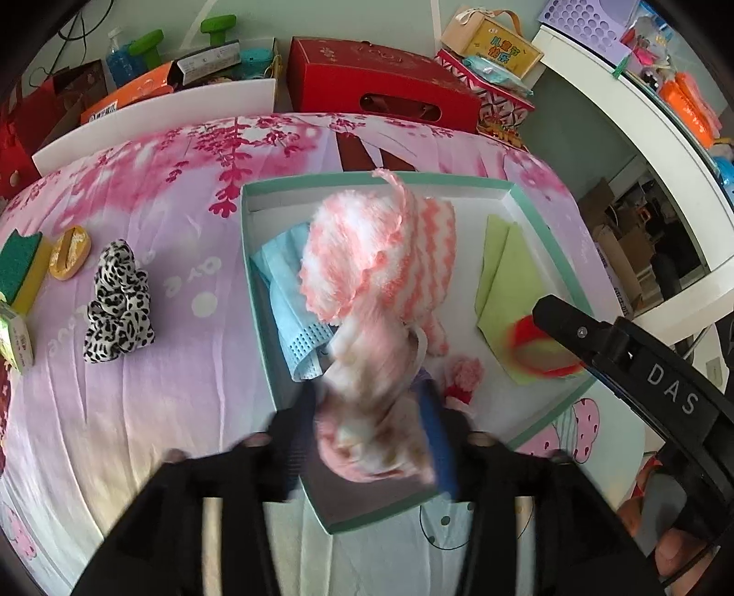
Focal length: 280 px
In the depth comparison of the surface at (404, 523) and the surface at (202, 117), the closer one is the surface at (404, 523).
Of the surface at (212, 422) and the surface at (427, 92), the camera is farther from the surface at (427, 92).
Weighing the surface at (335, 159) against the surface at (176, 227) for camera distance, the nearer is the surface at (176, 227).
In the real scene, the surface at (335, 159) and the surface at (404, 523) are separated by thirty-one centimetres, point to point.
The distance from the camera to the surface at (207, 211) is nineteen centimetres.
